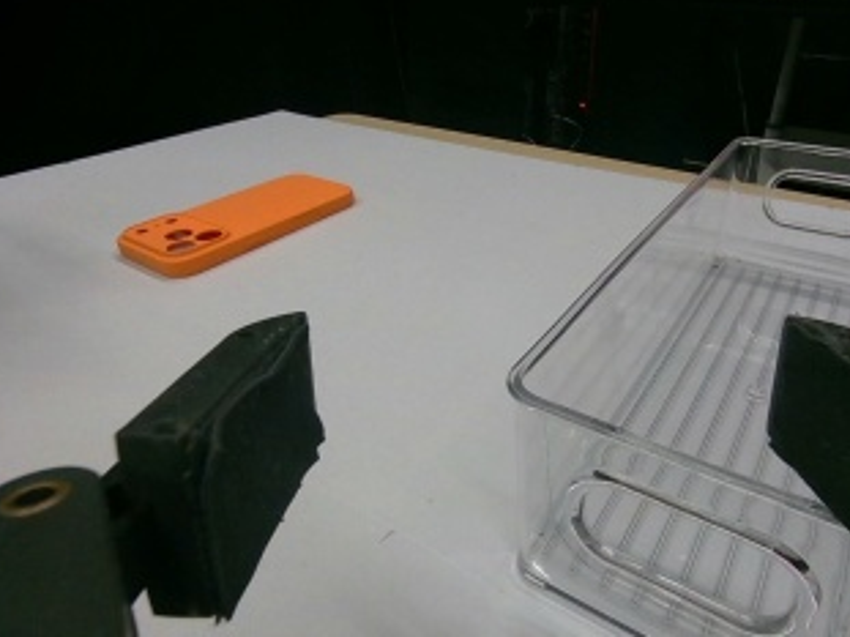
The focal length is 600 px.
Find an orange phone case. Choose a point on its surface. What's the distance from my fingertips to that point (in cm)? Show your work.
Where the fingertips would meet: pixel (537, 342), depth ≈ 11.2 cm
Orange phone case: pixel (179, 244), depth ≈ 36.2 cm
Ahead = object depth − fingertip depth = 36.2 − 11.2 = 25.0 cm
Right of the fingertips ≈ -20.0 cm
Down from the fingertips ≈ -4.5 cm
Total distance = √(ahead² + right² + down²) = √(25.0² + (-20.0)² + (-4.5)²) = 32.3 cm
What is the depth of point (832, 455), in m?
0.08
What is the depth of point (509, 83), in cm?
179.8
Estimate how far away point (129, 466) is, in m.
0.06
